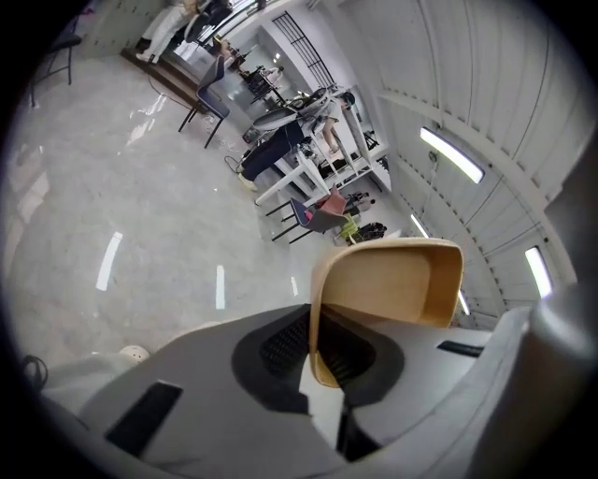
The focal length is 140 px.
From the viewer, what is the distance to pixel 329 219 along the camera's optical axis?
1266 millimetres

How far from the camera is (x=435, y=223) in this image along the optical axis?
9.613 ft

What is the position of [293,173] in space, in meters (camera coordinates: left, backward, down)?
(0.131, -1.354, -0.650)

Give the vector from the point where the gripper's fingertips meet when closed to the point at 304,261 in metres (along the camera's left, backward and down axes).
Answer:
(0.042, -1.738, 0.265)

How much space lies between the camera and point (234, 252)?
39.74 inches

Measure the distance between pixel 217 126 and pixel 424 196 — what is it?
167.37 inches

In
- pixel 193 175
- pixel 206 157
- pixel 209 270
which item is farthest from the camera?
pixel 206 157

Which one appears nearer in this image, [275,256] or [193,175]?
[193,175]

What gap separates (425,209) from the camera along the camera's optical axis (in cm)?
309.1

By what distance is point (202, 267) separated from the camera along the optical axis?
73.9 centimetres

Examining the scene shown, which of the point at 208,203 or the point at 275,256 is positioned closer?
the point at 208,203

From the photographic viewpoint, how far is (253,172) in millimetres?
1504

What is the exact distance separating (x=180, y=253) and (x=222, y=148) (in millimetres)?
1512

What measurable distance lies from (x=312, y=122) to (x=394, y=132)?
2591 mm

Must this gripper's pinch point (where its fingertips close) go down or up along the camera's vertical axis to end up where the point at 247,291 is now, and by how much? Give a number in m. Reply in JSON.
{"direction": "down", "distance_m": 0.334}

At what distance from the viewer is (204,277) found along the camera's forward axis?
0.720m

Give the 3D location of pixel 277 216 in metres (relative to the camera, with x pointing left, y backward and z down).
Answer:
(0.387, -1.863, -0.283)

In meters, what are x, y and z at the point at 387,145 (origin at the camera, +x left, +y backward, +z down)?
(-1.970, -2.821, -2.258)

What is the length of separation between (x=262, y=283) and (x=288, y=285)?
1.086 ft

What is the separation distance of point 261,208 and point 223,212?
1.866 ft

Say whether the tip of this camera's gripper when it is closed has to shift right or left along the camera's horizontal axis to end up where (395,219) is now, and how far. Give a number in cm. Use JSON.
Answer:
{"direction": "right", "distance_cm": 293.2}

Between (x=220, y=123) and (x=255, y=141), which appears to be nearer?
(x=220, y=123)

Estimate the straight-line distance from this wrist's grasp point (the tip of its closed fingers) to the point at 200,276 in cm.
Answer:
88.8

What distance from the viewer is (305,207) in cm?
163.0

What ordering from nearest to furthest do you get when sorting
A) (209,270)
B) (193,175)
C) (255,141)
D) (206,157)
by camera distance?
(209,270) → (193,175) → (206,157) → (255,141)

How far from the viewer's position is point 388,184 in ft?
13.522

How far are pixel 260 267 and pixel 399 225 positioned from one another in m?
4.657
